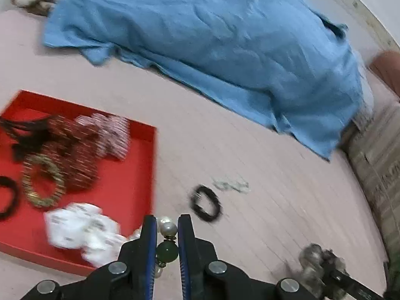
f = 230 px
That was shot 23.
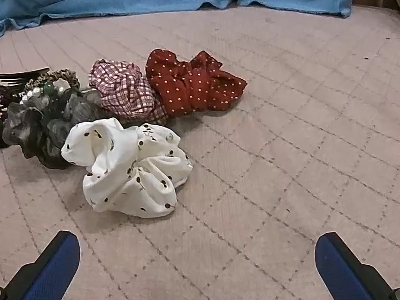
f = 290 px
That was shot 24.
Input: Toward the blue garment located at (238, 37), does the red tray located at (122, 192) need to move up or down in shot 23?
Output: Up
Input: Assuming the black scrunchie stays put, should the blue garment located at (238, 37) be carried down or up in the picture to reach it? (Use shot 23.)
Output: Down
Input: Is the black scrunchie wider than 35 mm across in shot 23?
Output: Yes
